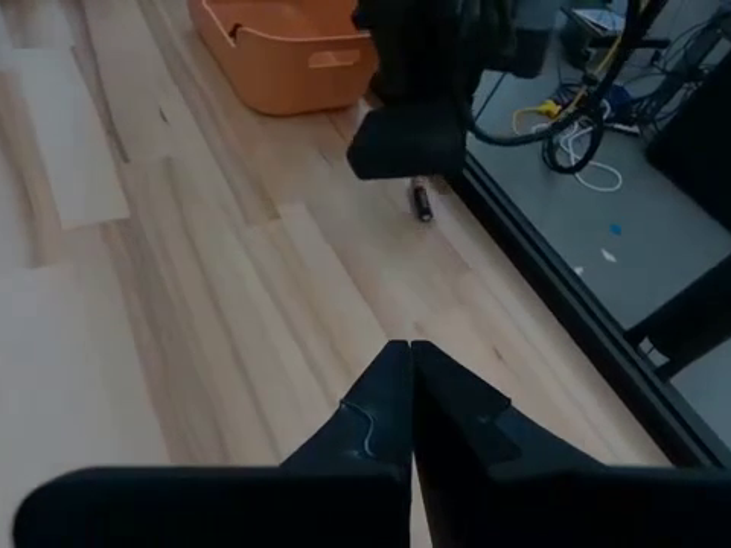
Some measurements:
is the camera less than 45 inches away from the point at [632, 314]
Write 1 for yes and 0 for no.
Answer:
0
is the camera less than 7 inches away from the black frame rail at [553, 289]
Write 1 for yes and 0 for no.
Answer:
0
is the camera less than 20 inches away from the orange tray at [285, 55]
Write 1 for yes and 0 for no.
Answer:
1
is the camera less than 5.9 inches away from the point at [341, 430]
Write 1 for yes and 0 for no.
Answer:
1
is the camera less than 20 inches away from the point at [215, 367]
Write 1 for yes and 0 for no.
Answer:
1
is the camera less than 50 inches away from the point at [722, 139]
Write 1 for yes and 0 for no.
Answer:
0
